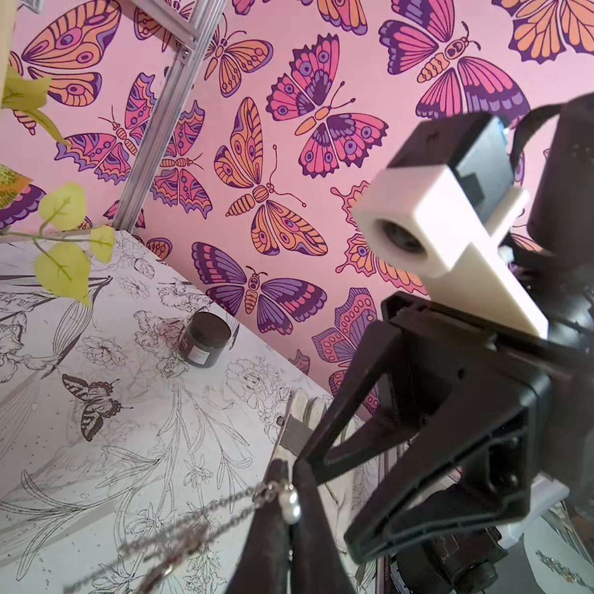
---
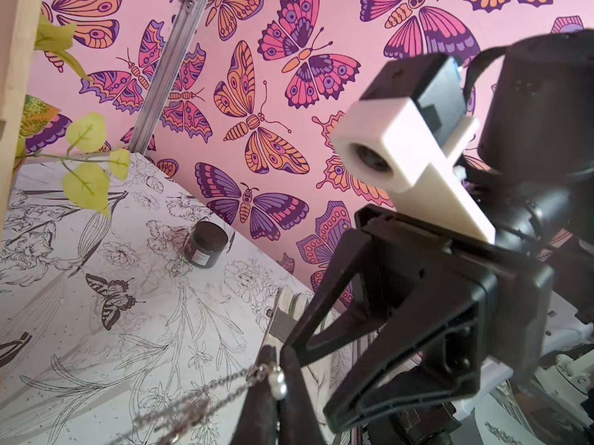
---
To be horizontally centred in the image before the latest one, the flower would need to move right.
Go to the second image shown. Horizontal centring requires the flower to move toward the right.
